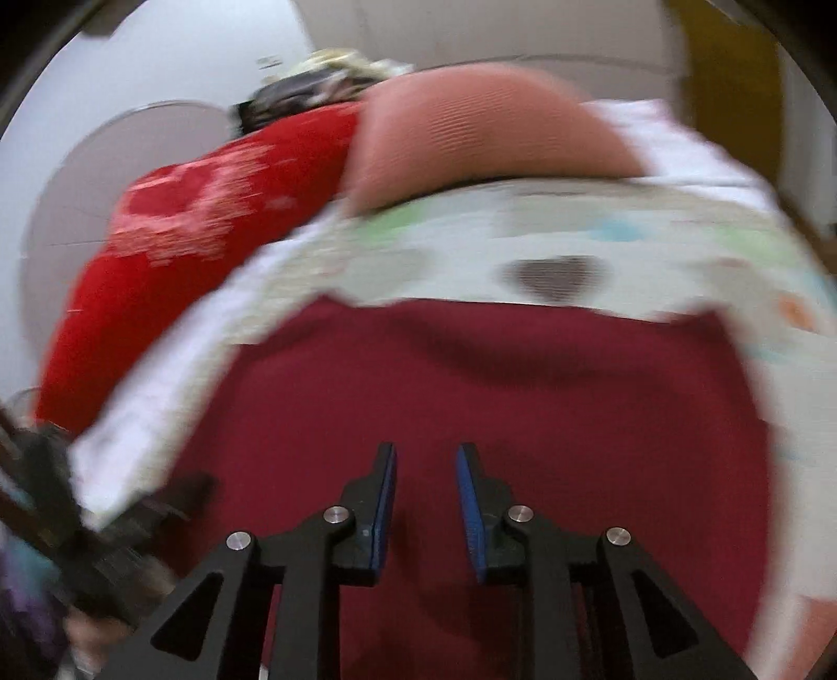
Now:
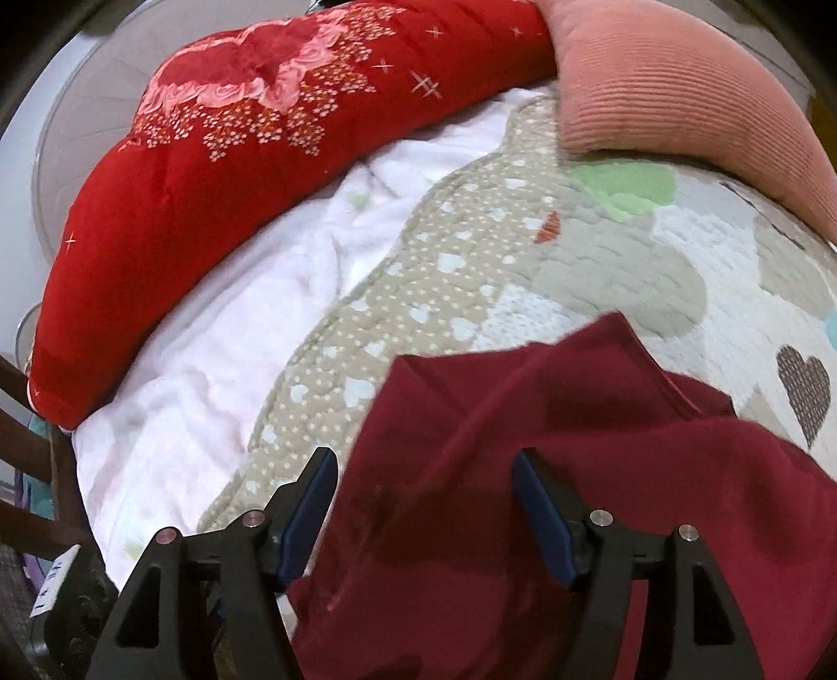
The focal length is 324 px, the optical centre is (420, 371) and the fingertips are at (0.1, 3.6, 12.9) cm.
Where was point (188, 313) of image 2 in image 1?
[141, 368]
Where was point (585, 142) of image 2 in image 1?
[363, 207]
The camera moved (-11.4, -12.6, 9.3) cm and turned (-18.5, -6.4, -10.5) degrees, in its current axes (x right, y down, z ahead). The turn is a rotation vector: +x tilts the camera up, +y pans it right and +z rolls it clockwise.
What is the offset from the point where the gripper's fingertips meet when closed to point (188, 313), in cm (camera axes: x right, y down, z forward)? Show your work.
Same point in image 1: (141, 368)
Lens distortion: too large to triangulate
Depth ≈ 24.8 cm
Right of the camera ≈ -22.3 cm
Down from the camera ≈ -5.5 cm
Offset = (right, down, depth) - fingertips = (-22.3, -5.5, 24.8) - (0.1, 3.6, 12.9) = (-22.4, -9.1, 11.9) cm
Between the fingers? no
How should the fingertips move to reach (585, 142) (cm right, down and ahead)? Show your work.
Same point in image 1: (363, 207)
Lens distortion: too large to triangulate
Depth ≈ 17.8 cm
Right of the camera ≈ 12.7 cm
Down from the camera ≈ -17.6 cm
Offset = (right, down, depth) - fingertips = (12.7, -17.6, 17.8) - (0.1, 3.6, 12.9) = (12.6, -21.2, 4.9) cm
Between the fingers? no
